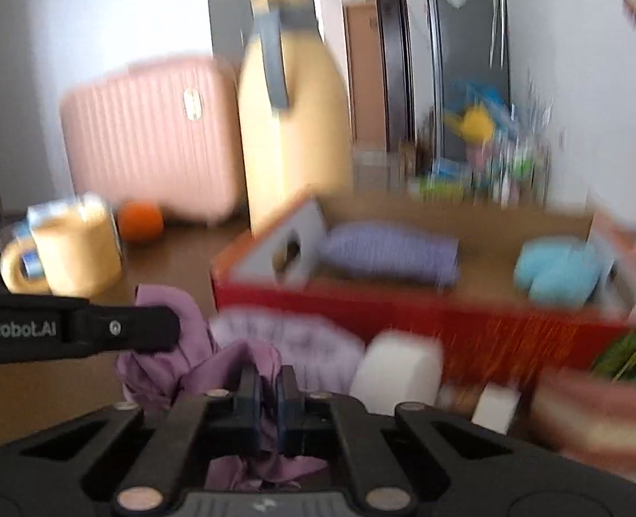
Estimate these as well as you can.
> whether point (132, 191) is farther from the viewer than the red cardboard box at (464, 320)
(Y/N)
Y
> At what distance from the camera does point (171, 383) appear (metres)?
Maybe 0.164 m.
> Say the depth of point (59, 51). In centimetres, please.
275.9 cm or so.
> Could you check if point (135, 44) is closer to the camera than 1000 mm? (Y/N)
N
